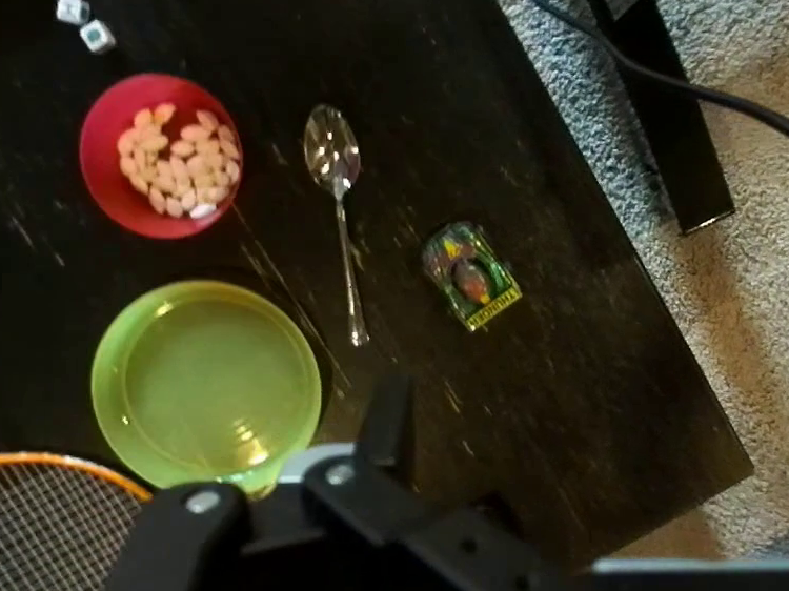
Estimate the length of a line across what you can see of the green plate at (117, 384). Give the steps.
Physical size ≈ 18.7 cm
Edge pixels: (90, 374), (320, 398)
Size in the image = √((320 − 90)² + (398 − 374)²) = 231 px
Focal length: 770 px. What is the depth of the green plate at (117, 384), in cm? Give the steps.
Distance from the camera = focal length × physical size ÷ size in the image = 770 × 18.7 ÷ 231 = 62.3 cm
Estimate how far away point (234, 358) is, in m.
0.646
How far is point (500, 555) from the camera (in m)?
0.090
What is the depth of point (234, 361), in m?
0.647
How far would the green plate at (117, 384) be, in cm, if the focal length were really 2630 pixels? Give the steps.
Distance from the camera = focal length × physical size ÷ size in the image = 2630 × 18.7 ÷ 231 = 212.9 cm
